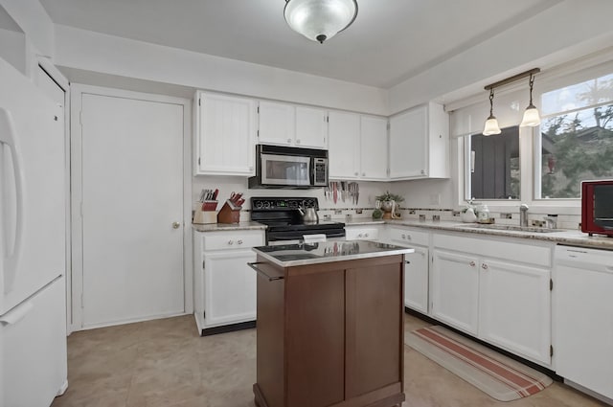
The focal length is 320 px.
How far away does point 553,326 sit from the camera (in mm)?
2016

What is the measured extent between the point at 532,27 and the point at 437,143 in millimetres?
1289

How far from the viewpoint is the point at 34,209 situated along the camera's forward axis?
59.0 inches

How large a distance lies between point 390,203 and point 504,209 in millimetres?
1268

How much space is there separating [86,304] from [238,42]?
272 centimetres

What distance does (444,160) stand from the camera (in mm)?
3492

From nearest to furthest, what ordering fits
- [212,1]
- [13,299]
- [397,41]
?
[13,299]
[212,1]
[397,41]

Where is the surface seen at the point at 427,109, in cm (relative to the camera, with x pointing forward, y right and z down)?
(336, 128, -99)

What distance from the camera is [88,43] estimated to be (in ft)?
8.37

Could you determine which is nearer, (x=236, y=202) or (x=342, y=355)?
(x=342, y=355)

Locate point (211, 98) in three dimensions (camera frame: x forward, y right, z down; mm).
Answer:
(3010, -901, -997)

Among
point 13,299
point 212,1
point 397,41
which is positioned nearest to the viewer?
point 13,299

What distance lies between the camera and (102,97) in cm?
294

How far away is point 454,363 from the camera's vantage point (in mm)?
2258

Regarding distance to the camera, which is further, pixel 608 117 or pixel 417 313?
pixel 417 313

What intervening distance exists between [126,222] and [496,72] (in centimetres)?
353

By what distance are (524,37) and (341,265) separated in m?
2.29

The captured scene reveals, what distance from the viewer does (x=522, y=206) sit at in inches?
105

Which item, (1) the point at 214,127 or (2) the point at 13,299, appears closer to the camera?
(2) the point at 13,299

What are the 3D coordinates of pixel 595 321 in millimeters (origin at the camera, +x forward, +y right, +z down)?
(1793, 1627, 664)

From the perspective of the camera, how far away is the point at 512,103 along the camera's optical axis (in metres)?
2.88

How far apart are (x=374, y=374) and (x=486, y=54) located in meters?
2.66

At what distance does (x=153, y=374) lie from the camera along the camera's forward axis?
2137 millimetres
